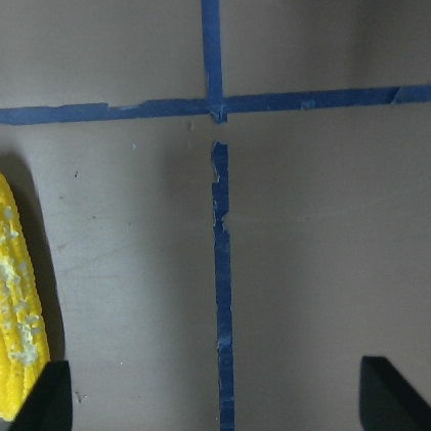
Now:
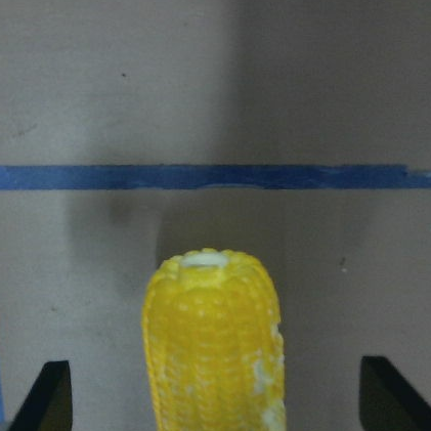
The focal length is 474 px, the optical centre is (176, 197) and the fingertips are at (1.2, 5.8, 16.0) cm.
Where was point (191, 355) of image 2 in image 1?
out of view
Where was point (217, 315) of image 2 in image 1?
out of view
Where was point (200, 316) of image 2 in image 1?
out of view
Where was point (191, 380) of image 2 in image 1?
out of view
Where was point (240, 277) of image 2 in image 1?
out of view
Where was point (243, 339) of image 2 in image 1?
out of view
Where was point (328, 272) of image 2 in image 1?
[66, 183]
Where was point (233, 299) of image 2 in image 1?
out of view
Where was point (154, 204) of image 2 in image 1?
out of view
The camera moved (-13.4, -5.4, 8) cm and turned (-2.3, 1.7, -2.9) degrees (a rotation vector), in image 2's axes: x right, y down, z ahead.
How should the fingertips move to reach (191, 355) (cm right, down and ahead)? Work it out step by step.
Match in image 1: out of view, so can't triangulate
Depth ≈ 15.5 cm
Right of the camera = (x − centre x) × depth / focal length = (191 − 176) × 15.5 / 474 = 0.5 cm
Down from the camera = (y − centre y) × depth / focal length = (355 − 197) × 15.5 / 474 = 5.2 cm
From the fingertips = (right, down, depth) − fingertips = (0.5, 5.2, 15.5) − (1.2, 5.8, 16.0) = (-0.7, -0.6, -0.5) cm
Between the fingers? yes
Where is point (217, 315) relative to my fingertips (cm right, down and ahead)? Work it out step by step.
Match in image 1: out of view, so can't triangulate
Depth ≈ 15.4 cm
Right of the camera = (x − centre x) × depth / focal length = (217 − 176) × 15.4 / 474 = 1.3 cm
Down from the camera = (y − centre y) × depth / focal length = (315 − 197) × 15.4 / 474 = 3.8 cm
From the fingertips = (right, down, depth) − fingertips = (1.3, 3.8, 15.4) − (1.2, 5.8, 16.0) = (0.1, -2.0, -0.6) cm
Between the fingers? no
